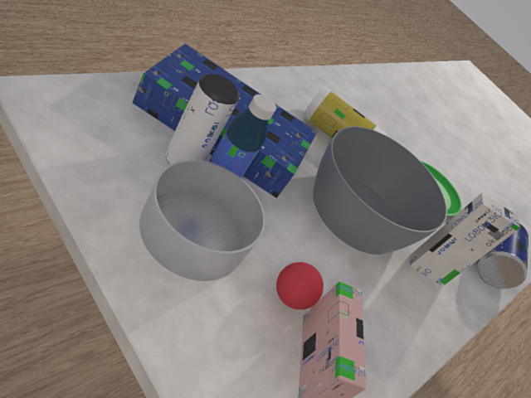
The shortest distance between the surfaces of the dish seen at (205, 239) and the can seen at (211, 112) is 2.7 cm.
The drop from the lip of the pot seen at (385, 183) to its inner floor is 8.6 cm.
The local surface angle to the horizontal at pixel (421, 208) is 76°.
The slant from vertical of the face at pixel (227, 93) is 90°.
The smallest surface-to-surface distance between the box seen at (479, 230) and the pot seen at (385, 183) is 0.6 cm.
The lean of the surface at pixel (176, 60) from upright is 90°.
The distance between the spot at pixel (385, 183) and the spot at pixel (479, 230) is 19.0 cm.
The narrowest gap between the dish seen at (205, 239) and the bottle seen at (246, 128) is 0.9 cm.
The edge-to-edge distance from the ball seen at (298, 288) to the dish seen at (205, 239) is 4.5 cm.
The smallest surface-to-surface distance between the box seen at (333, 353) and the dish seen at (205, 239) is 9.9 cm.
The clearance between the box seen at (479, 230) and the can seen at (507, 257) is 7.0 cm.
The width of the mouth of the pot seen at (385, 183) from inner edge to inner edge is 20.0 cm.
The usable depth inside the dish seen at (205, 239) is 5.6 cm.
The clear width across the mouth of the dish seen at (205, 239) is 13.2 cm.
